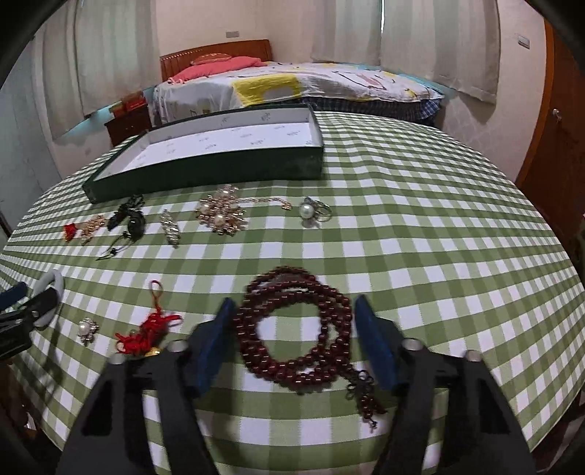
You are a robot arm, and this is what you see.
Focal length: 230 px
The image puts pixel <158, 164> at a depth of 0.193m.
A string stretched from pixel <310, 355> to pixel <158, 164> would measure 0.226m.
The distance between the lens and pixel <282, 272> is 0.140m.
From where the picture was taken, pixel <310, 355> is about 0.102m away.
